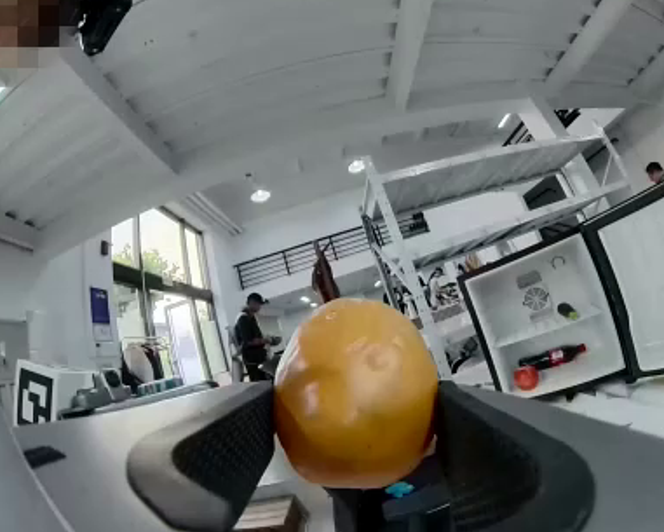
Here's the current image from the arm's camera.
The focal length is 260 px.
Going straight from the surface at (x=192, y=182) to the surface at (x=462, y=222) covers 418 cm.
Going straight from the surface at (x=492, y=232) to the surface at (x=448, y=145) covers 529 cm.
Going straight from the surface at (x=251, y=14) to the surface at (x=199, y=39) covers 32 cm.
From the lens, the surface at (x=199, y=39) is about 110 cm away.
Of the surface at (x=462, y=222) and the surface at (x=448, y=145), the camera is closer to the surface at (x=462, y=222).
